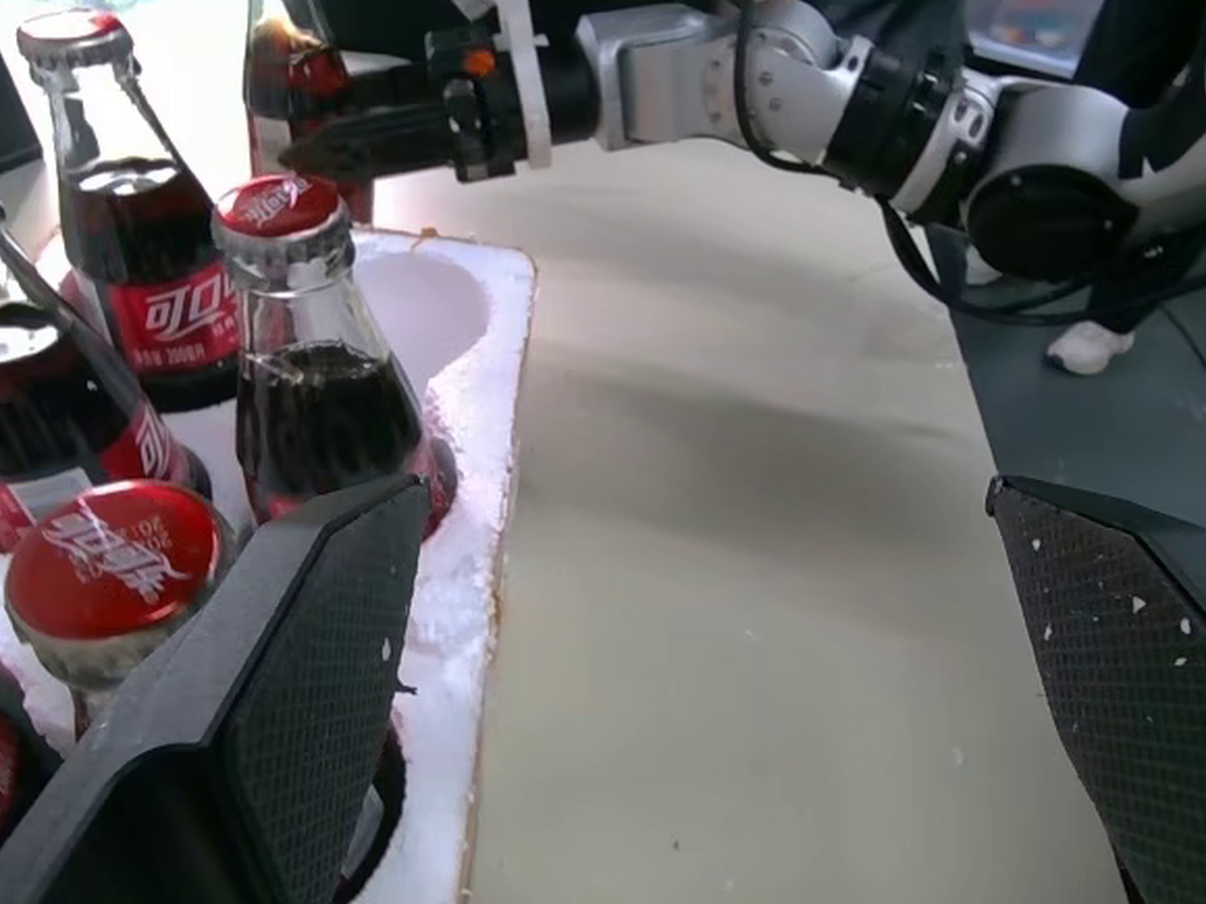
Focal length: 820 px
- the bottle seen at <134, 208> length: 11 centimeters
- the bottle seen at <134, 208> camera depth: 23 centimeters
